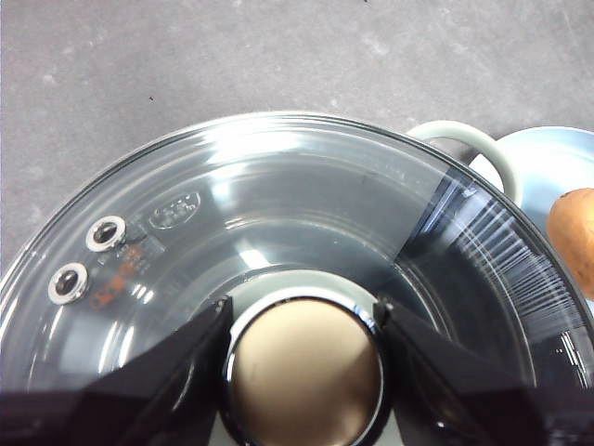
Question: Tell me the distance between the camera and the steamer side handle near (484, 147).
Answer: approx. 22.5 centimeters

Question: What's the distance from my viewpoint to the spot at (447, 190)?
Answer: approx. 19.2 centimeters

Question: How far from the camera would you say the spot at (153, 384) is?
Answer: approx. 8.1 centimeters

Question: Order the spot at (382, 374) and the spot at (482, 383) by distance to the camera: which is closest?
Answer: the spot at (482, 383)

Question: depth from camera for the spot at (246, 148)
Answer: approx. 18.9 centimeters

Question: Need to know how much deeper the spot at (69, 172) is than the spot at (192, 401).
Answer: approx. 24.6 centimeters

